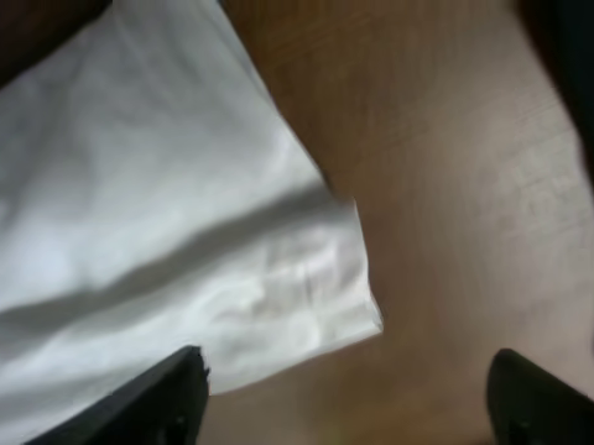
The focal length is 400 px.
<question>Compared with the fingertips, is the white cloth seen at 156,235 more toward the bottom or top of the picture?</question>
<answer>top</answer>
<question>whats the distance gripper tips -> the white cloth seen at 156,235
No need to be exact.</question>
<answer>0.12 metres</answer>
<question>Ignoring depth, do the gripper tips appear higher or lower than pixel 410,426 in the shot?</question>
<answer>higher</answer>
